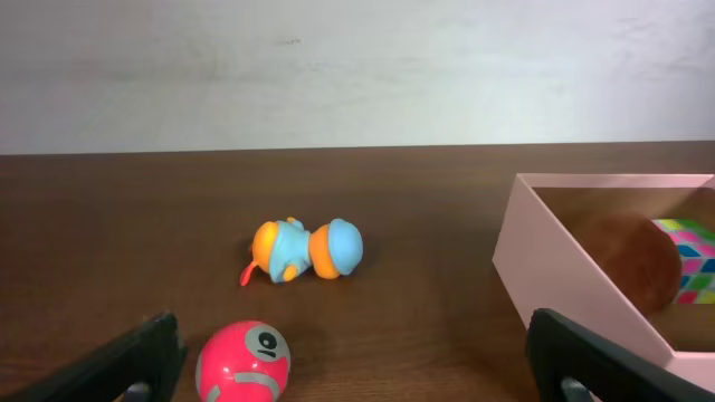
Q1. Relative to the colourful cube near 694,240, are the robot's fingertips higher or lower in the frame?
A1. lower

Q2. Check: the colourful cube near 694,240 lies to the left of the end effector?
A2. no

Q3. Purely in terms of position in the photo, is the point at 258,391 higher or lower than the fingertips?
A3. lower

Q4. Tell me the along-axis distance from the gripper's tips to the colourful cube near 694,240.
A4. 8 inches

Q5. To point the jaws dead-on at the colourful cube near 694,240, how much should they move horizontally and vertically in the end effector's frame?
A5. 12 inches right / 4 inches down

